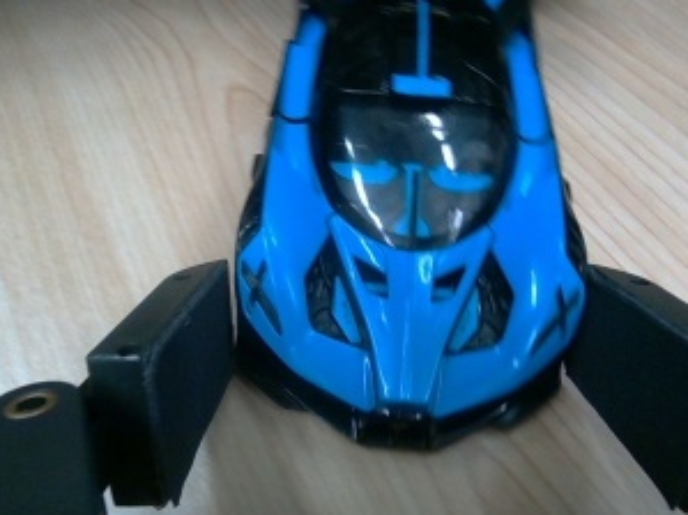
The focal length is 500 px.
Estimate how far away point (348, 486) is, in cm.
9.6
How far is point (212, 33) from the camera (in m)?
0.161
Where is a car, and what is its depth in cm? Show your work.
Location: (410, 263)
Opposite edges: (240, 223), (576, 223)
Span in pixels = 576 - 240 = 336 px
Actual span ~ 5.9 cm
Distance = focal length * actual span / span in pixels = 500 * 5.9 / 336 = 8.8 cm
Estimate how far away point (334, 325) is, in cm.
8.0
